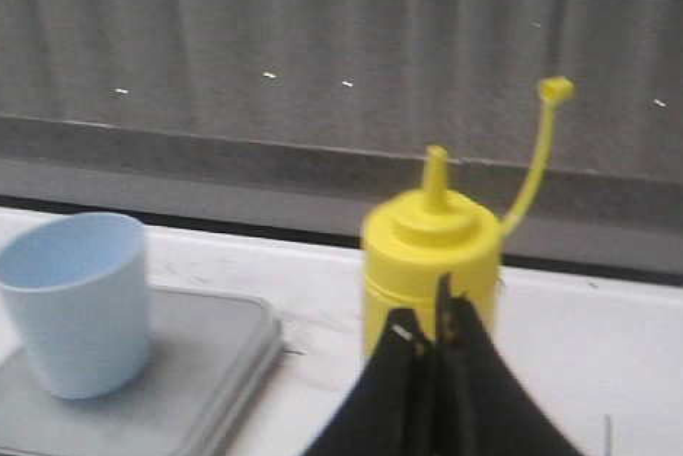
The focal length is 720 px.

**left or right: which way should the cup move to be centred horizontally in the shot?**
right

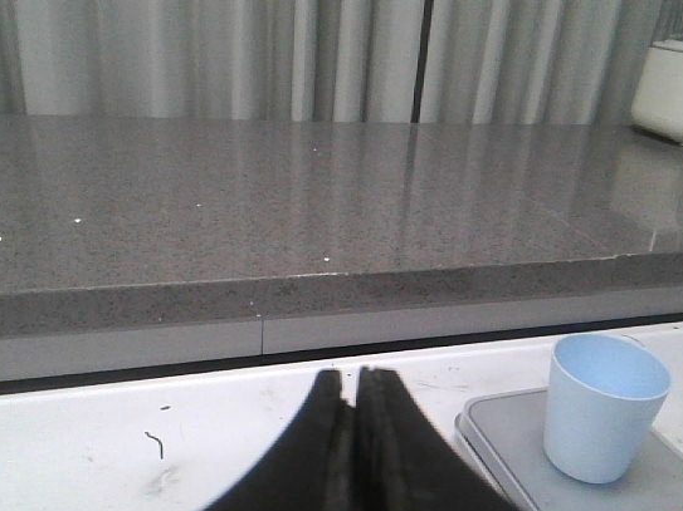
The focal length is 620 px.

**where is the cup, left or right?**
right

